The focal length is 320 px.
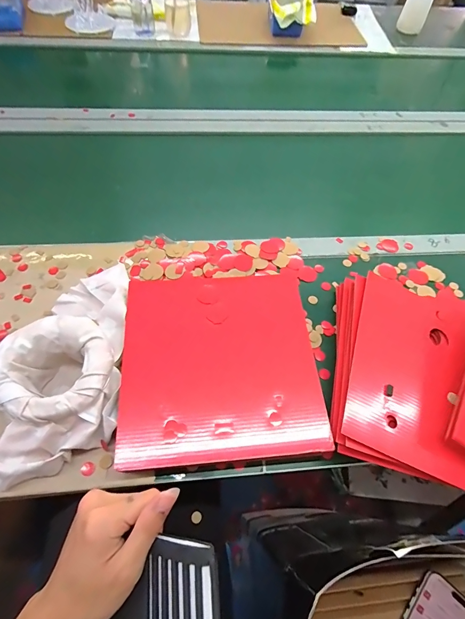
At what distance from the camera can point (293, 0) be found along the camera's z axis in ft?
2.86

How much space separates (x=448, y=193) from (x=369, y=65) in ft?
2.15

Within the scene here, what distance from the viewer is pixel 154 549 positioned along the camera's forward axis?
24.1 centimetres

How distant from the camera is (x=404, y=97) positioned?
51.15 inches

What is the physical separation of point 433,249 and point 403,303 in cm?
18.1

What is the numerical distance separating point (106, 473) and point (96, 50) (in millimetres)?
1090

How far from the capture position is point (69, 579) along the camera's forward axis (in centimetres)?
22.8

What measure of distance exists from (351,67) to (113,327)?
136.8cm

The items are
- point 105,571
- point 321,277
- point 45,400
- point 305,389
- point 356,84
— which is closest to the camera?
point 105,571

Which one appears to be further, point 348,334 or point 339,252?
point 339,252

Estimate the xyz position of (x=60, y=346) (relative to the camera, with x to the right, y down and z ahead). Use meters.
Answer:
(-0.193, 0.042, 0.364)

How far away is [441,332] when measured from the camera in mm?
423

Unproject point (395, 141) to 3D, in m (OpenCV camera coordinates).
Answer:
(0.414, -0.424, 0.820)

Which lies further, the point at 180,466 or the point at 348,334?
the point at 348,334

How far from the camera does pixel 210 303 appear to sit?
1.363ft

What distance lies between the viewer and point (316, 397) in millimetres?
365

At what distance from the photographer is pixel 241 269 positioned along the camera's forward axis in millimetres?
478

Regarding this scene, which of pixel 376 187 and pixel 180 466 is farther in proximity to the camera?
pixel 376 187

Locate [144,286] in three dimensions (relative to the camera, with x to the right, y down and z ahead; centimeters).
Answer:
(-11.5, -3.0, 42.1)

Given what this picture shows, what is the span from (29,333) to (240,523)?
2.862 feet

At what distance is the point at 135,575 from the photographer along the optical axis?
0.23 metres

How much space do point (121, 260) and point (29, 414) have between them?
0.812 feet

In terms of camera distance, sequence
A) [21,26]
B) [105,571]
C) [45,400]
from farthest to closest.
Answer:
[21,26] → [45,400] → [105,571]
